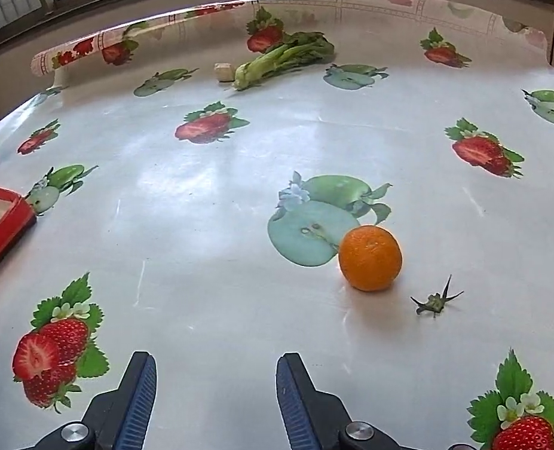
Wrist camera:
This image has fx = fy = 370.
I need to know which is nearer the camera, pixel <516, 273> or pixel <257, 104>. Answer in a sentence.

Between pixel <516, 273> and pixel <257, 104>, the one closer to the camera is pixel <516, 273>.

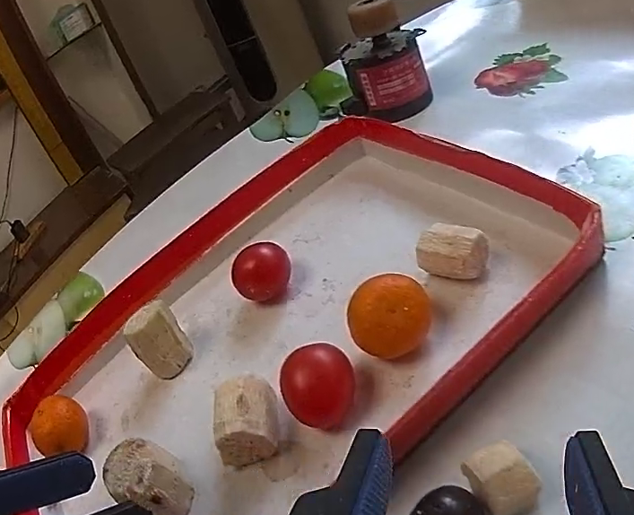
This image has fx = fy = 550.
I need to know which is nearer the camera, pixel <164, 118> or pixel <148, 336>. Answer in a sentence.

Between pixel <164, 118> and pixel <148, 336>, the one closer to the camera is pixel <148, 336>.

